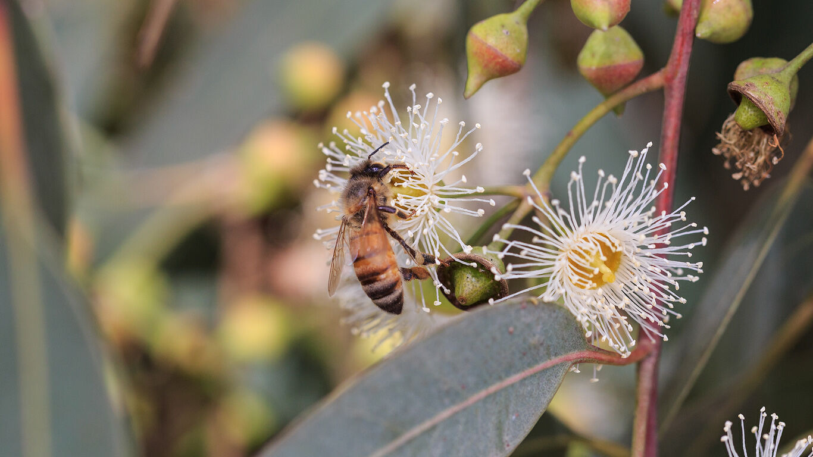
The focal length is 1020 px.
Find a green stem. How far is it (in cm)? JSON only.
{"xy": [573, 138], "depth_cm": 8.4}
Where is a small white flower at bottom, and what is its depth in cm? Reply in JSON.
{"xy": [608, 254], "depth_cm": 9.0}
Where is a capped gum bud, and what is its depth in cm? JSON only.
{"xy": [753, 112], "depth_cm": 7.8}
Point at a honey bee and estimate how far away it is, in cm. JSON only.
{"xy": [373, 237], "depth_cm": 9.2}
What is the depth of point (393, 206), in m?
0.097
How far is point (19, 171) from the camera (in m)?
0.117
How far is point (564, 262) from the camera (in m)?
0.087
